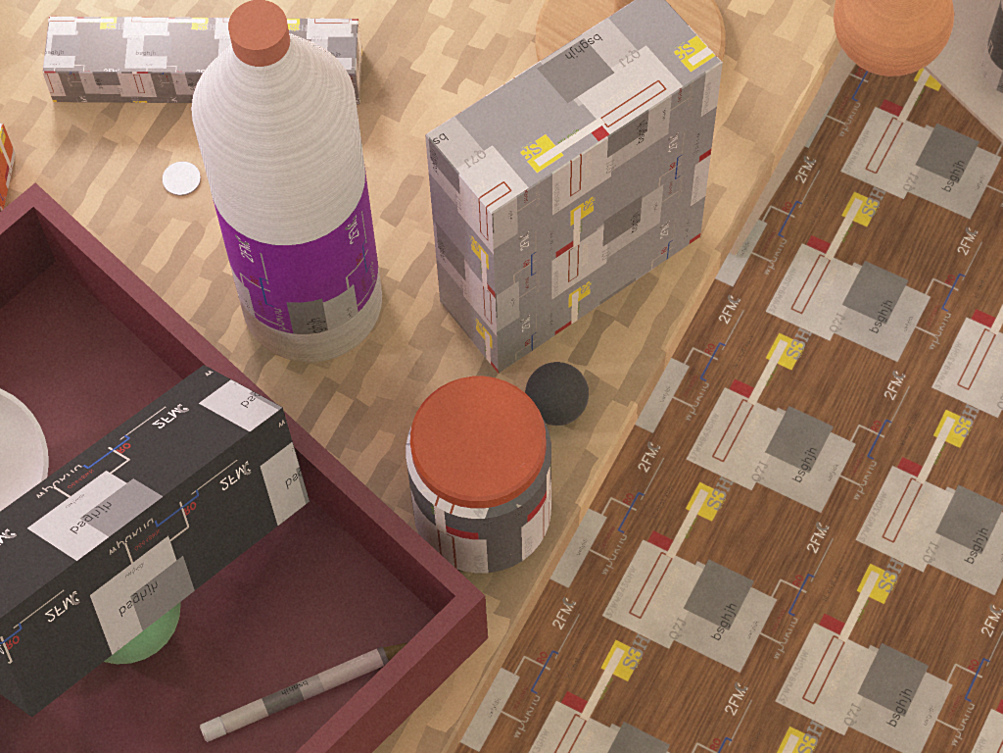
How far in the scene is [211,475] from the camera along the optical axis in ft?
4.251

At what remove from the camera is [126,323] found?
147.0 cm

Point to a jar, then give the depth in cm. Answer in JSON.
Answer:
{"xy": [480, 474], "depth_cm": 131.4}

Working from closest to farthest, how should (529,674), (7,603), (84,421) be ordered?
1. (7,603)
2. (84,421)
3. (529,674)

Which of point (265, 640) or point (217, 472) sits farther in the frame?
point (265, 640)

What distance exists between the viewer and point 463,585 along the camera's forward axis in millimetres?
1329

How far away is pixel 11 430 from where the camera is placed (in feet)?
4.579

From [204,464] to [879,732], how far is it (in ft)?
3.978

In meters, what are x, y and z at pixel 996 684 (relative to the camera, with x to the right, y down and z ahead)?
(0.489, 0.304, 2.356)

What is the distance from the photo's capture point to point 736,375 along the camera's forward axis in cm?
250.0

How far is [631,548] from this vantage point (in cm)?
242.1

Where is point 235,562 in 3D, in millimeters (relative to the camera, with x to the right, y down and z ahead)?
(-158, 110, 1414)

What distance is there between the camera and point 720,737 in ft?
7.671

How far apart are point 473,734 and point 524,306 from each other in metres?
1.016

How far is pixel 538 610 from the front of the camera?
7.859ft

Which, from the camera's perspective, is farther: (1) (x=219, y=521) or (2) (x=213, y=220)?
(2) (x=213, y=220)

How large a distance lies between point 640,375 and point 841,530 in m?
1.009

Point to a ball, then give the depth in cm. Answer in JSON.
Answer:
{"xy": [558, 392], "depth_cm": 141.9}

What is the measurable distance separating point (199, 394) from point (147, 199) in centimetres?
22.6
